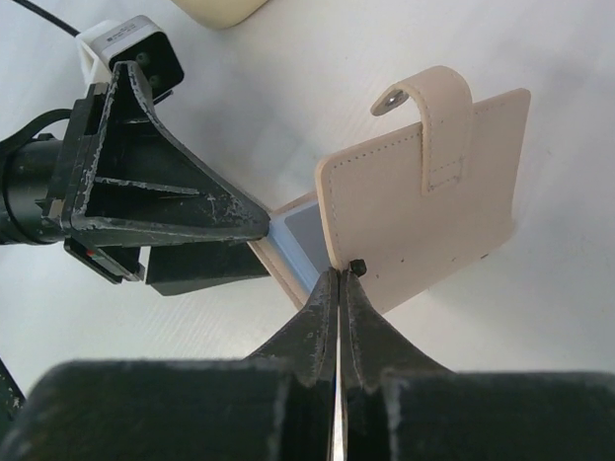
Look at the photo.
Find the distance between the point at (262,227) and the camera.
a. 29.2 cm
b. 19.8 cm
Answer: b. 19.8 cm
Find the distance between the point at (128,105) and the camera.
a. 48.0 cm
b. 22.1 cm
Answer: b. 22.1 cm
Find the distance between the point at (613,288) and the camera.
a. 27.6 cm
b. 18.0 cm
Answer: b. 18.0 cm
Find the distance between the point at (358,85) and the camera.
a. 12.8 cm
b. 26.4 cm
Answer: b. 26.4 cm
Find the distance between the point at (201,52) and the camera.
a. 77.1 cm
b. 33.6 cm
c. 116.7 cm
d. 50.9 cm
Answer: b. 33.6 cm
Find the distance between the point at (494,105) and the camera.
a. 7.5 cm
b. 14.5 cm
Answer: b. 14.5 cm
